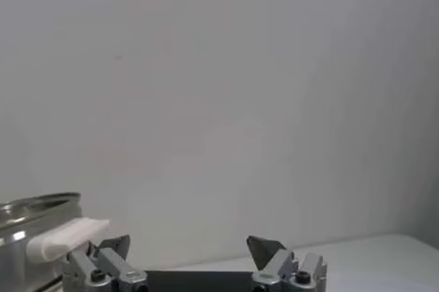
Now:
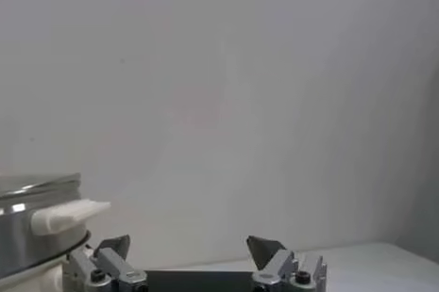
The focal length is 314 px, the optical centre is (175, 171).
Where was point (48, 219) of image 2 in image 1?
[43, 249]
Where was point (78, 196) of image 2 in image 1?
[79, 213]
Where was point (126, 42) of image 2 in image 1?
[124, 38]
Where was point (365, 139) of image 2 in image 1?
[378, 128]
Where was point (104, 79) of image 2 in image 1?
[103, 78]
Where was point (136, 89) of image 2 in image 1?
[136, 86]
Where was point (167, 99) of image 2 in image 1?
[169, 95]
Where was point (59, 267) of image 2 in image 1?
[59, 291]
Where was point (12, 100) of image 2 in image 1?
[13, 104]
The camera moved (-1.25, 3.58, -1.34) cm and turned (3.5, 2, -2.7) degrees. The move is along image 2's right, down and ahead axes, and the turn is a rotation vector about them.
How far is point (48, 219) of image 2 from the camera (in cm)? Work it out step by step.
In image 1: (43, 249)
Lens distortion: small
With the camera's turn undone = (43, 249) rotated by (-3.5, -2, 2.7) degrees = (23, 264)
Shift in y = 264 - 219 = 45 px
Pixels from centre = 264 - 171 = 93 px
Depth = (focal length * move down - pixels from centre * move ahead) / shift = (314 * 3.58 - 93 * (-1.34)) / 45 = (1124.12 - (-124.62)) / 45 = 1248.74 / 45 = 27.7 cm
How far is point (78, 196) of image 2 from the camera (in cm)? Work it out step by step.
In image 1: (79, 213)
Lens distortion: small
With the camera's turn undone = (79, 213) rotated by (-3.5, -2, 2.7) degrees = (63, 228)
Shift in y = 228 - 196 = 32 px
Pixels from centre = 228 - 171 = 57 px
Depth = (focal length * move down - pixels from centre * move ahead) / shift = (314 * 3.58 - 57 * (-1.34)) / 32 = (1124.12 - (-76.38)) / 32 = 1200.5 / 32 = 37.5 cm
